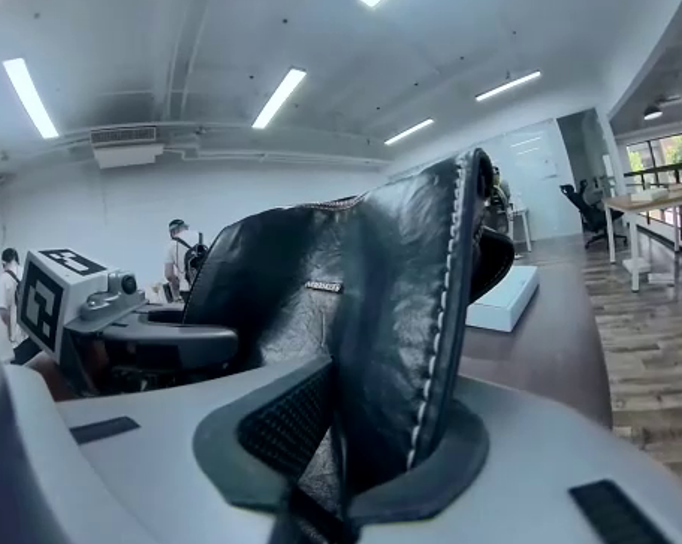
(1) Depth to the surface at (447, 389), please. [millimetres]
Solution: 74 millimetres, roughly.
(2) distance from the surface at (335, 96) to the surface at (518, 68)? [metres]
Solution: About 3.914 metres.
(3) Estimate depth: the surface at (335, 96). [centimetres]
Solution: The camera is 372.9 centimetres from the surface at (335, 96).
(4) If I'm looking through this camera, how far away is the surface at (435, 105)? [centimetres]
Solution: It's 434.8 centimetres away.
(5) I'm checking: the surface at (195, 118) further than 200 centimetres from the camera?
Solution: yes
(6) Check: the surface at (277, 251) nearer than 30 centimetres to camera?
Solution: yes
